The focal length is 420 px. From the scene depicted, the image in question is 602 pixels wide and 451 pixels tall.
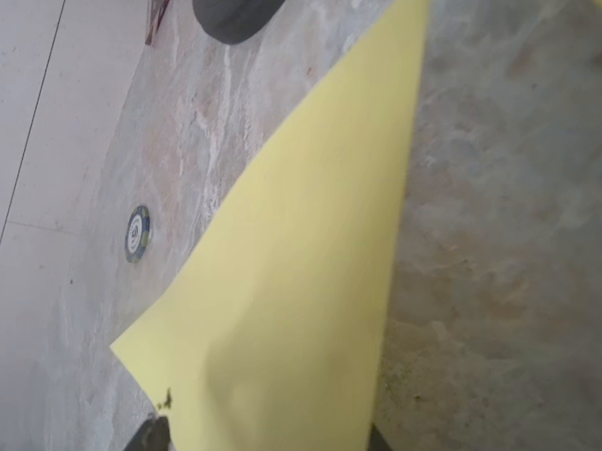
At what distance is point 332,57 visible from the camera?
0.170 meters

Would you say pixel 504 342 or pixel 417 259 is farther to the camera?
pixel 417 259

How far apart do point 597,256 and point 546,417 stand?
1.35 inches

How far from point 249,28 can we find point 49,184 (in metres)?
0.318

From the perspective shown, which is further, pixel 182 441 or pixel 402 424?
pixel 182 441

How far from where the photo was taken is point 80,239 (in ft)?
1.518

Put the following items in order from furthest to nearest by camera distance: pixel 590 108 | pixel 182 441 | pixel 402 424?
1. pixel 182 441
2. pixel 402 424
3. pixel 590 108

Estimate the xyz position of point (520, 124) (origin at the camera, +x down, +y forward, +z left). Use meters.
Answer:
(-0.024, 0.111, -0.055)

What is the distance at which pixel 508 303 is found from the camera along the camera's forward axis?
0.354 feet

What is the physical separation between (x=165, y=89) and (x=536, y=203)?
0.959 feet

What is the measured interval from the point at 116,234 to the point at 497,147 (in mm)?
337

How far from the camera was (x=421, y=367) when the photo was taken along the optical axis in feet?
0.402

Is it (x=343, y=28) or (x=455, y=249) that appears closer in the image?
(x=455, y=249)

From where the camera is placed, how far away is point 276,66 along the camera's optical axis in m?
0.202

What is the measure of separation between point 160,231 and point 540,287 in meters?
0.236

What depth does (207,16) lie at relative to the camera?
0.235m

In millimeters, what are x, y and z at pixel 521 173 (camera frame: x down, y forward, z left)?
(-12, 110, -54)

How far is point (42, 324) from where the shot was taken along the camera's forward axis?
0.514 metres

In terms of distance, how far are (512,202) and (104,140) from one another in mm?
416

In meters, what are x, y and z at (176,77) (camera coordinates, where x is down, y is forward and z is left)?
(-0.108, 0.310, 0.098)

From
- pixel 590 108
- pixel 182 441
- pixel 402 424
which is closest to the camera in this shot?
pixel 590 108

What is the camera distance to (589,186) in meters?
0.099

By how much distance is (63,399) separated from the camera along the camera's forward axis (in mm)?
421
